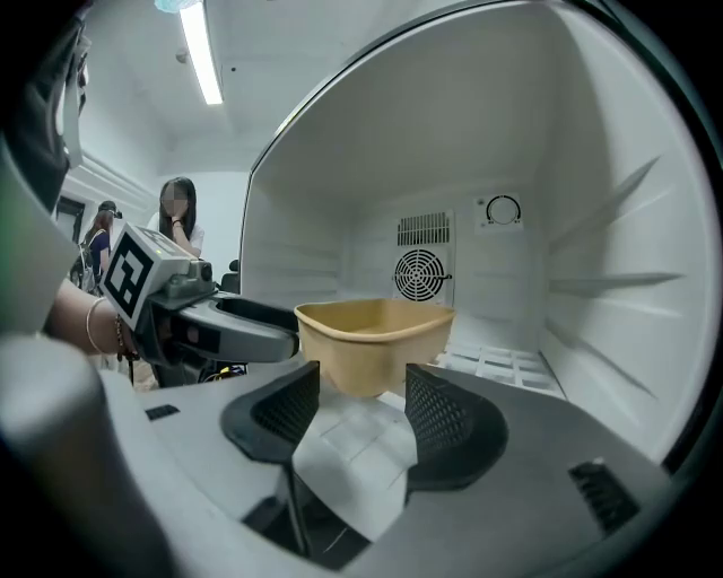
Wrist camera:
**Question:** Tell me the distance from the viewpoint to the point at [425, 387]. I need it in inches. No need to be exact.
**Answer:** It's roughly 3 in from the lens.

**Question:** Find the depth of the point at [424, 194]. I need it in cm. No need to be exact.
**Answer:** About 25 cm from the camera.

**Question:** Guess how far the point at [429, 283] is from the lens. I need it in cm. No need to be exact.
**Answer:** Maybe 24 cm.

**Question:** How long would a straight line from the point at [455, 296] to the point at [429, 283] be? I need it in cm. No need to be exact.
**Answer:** They're about 4 cm apart.

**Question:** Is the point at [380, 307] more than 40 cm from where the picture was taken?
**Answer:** No.

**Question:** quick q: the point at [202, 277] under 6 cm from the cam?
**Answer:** No.

